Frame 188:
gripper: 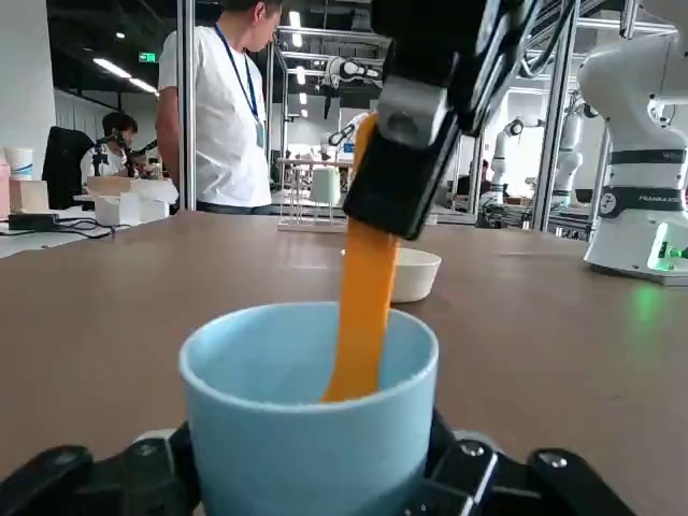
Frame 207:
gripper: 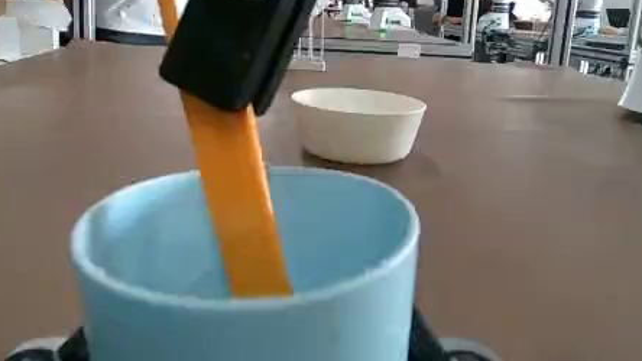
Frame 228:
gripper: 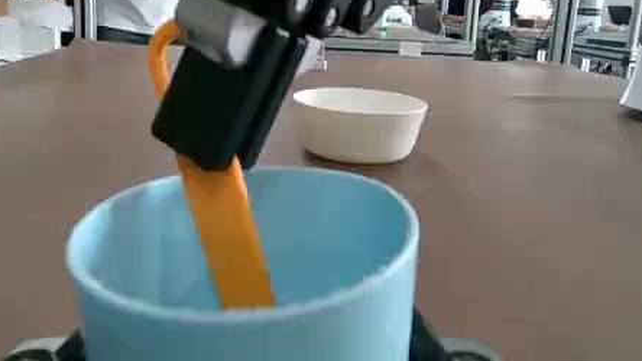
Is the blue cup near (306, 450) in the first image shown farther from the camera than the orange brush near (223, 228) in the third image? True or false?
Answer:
False.
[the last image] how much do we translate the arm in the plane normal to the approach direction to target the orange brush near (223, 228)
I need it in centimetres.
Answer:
0.9 centimeters left; 2.5 centimeters up.
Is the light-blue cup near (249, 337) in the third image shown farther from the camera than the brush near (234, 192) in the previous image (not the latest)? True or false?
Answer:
False.
